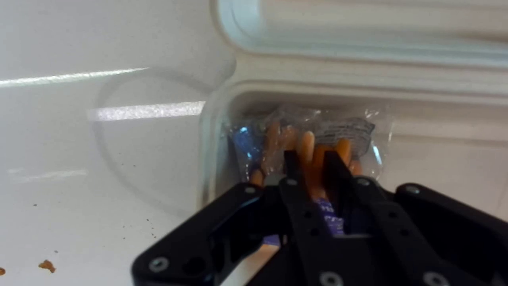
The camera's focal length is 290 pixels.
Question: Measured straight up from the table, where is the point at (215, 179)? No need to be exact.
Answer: About 38 mm.

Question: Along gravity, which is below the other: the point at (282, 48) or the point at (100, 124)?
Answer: The point at (100, 124).

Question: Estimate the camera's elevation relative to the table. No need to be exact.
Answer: About 188 mm.

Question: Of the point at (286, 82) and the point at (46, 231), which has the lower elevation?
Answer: The point at (46, 231).

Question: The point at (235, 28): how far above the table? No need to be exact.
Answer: About 37 mm.

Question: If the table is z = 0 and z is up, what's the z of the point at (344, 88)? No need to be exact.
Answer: About 39 mm.

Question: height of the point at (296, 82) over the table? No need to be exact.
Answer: About 41 mm.

